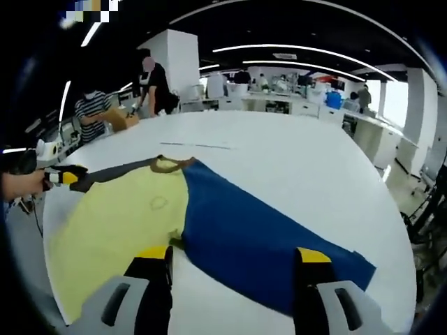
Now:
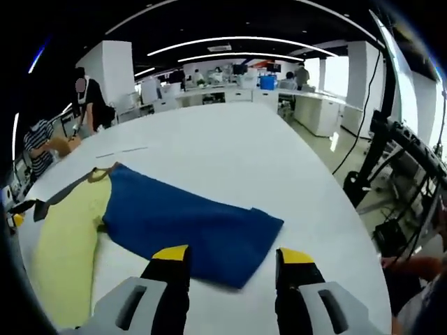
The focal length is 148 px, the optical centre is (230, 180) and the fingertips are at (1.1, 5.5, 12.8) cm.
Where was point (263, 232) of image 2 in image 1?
[358, 276]
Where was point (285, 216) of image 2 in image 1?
[374, 262]
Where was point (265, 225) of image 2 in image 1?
[363, 270]
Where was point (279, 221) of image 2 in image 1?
[372, 267]
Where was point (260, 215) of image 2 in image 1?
[360, 259]
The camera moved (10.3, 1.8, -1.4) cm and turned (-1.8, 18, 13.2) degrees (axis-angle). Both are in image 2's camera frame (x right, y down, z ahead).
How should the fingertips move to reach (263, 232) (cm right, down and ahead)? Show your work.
Match in image 1: (358, 276)
Lens distortion: too large to triangulate
Estimated depth ~ 15.8 cm
Right of the camera ~ 3.7 cm
Down from the camera ~ 5.9 cm
Offset = (right, down, depth) - fingertips = (3.7, 5.9, 15.8) - (1.1, 5.5, 12.8) = (2.6, 0.4, 3.0) cm
If I closed now, would that point be between the fingertips? no
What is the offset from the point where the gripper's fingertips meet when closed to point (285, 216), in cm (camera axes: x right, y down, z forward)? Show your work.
Match in image 1: (374, 262)
Lens distortion: too large to triangulate
Estimated depth ~ 18.0 cm
Right of the camera ~ 7.1 cm
Down from the camera ~ 4.7 cm
Offset = (right, down, depth) - fingertips = (7.1, 4.7, 18.0) - (1.1, 5.5, 12.8) = (6.0, -0.8, 5.2) cm
If I closed now, would that point be between the fingertips? no
